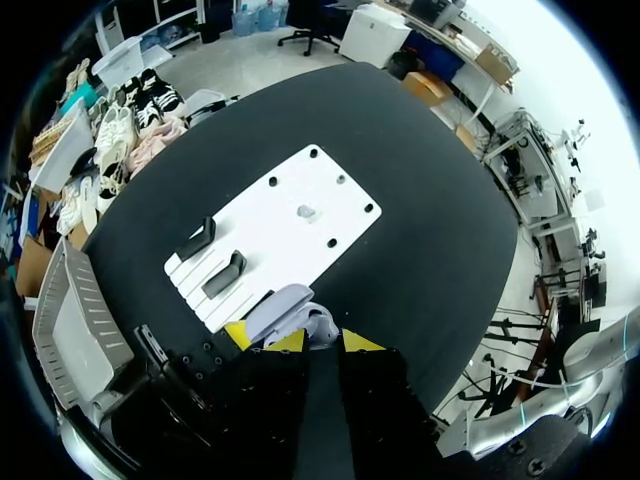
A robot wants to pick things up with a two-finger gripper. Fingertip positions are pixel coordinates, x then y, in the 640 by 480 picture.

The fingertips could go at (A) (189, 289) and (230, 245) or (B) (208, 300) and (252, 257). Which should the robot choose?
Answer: B

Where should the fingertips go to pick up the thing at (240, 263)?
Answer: [[217, 264], [239, 289]]

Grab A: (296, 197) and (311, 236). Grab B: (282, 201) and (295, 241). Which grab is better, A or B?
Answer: A

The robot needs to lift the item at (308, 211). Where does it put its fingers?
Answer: [[289, 210], [318, 221]]

